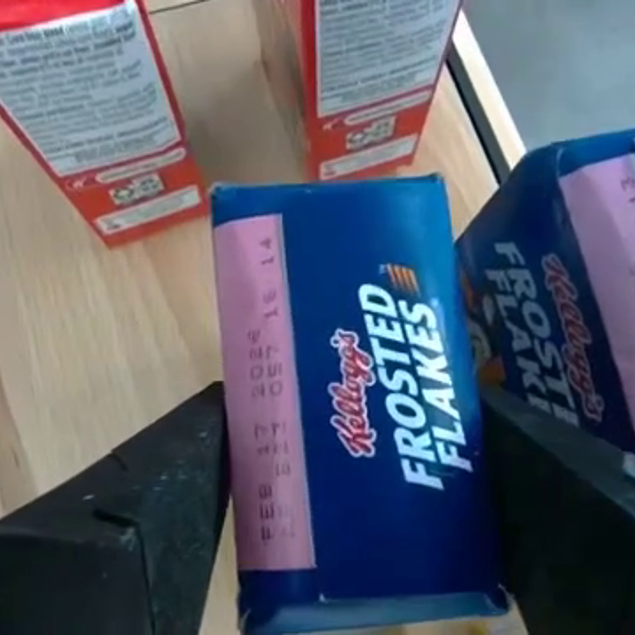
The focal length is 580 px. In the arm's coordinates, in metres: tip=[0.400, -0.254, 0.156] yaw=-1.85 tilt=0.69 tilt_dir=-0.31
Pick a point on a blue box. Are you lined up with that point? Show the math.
Blue box: at (346, 443)
Spot straight below the gripper: (363, 411)
Error right in the picture ≈ -0.006 m
Error up in the picture ≈ -0.008 m
Picture right, in the arm's axes = (cos(yaw), sin(yaw)) = (cos(-1.85), sin(-1.85)) = (-0.276, -0.961)
Picture up, in the arm's axes = (-sin(yaw), cos(yaw)) = (0.961, -0.276)
Move = error right × picture right + error up × picture up = -0.006 × (-0.276, -0.961) + (-0.008) × (0.961, -0.276) = (-0.006, 0.008) m
Target = tip + move = (0.400, -0.254) + (-0.006, 0.008) = (0.394, -0.246) m
Length of the move = √((-0.006)² + 0.008²) = 0.010 m
Lined up (within 0.02 m)? 0.010 < 0.02, so yes
